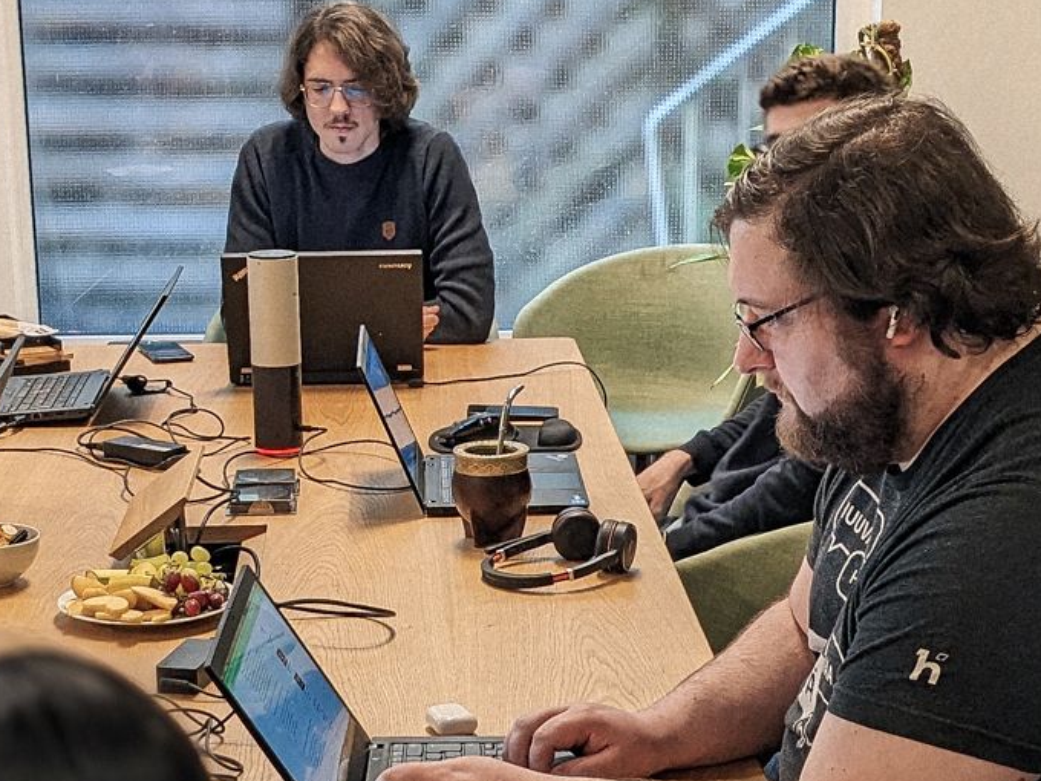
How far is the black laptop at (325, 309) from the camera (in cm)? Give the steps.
Endpoints: (221, 315), (423, 309)
True size ~ 34.5 cm
Size in the image = sqrt((423 - 221)**2 + (315 - 309)**2) = 202 px
Focal length ~ 2270 px
Distance = focal length * true size / size in the image = 2270 * 34.5 / 202 = 387.7 cm
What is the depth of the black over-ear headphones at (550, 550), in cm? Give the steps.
Endpoints: (481, 564), (638, 534)
True size ~ 19.1 cm
Size in the image = sqrt((638 - 481)**2 + (564 - 534)**2) = 160 px
Distance = focal length * true size / size in the image = 2270 * 19.1 / 160 = 271.0 cm
